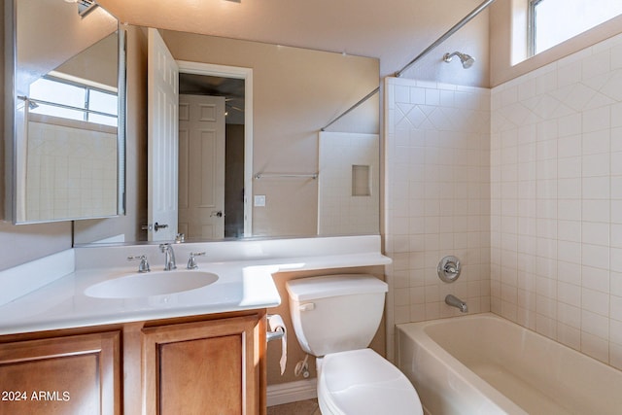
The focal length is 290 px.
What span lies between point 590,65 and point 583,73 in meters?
0.04

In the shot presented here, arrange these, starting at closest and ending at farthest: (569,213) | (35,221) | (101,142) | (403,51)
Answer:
(35,221)
(101,142)
(569,213)
(403,51)

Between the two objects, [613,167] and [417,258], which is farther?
[417,258]

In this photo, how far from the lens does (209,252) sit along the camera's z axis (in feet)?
5.01

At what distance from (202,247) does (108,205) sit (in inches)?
18.5

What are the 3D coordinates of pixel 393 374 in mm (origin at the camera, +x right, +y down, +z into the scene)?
(359, 730, 1252)

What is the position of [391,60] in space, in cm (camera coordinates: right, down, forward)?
(51, -93, 181)

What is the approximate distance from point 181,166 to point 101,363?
0.98 metres

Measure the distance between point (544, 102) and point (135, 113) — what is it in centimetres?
229

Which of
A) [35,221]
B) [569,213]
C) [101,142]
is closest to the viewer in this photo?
[35,221]

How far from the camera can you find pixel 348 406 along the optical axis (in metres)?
1.07

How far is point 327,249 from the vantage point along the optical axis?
1.71 metres

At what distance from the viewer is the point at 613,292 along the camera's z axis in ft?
4.47

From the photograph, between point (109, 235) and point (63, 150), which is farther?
point (109, 235)

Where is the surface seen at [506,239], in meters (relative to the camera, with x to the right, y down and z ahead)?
(1.30, 0.21, 1.90)

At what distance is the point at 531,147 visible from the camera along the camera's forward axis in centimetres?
175

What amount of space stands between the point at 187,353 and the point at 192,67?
141 cm

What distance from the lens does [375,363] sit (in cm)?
134

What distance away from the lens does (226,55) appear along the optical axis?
1.59m

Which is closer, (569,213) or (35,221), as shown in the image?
(35,221)

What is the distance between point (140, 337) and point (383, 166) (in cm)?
149

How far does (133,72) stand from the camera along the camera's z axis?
1.48m

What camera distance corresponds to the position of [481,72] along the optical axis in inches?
78.0
